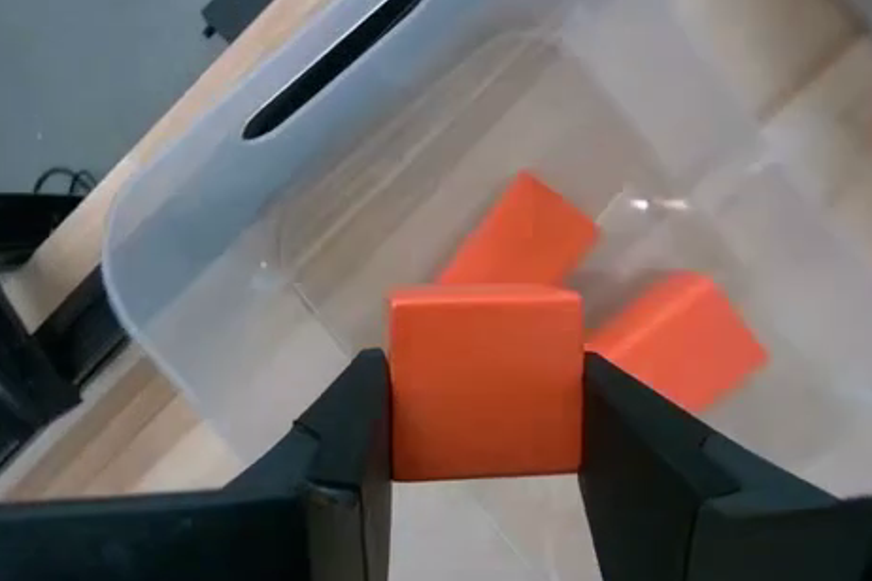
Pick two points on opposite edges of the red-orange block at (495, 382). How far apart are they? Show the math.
Real size: about 2.9 cm
Edge pixels: (391, 382), (580, 382)
Size in pixels = 580 - 391 = 189 px
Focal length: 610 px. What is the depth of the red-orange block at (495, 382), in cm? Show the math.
Distance = focal length * real size / size in pixels = 610 * 2.9 / 189 = 9.4 cm
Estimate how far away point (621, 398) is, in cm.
8.6
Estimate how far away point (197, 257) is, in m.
0.200
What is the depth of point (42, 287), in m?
0.208
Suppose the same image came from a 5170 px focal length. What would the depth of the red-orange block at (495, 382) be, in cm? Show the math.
Distance = focal length * real size / size in pixels = 5170 * 2.9 / 189 = 79.3 cm
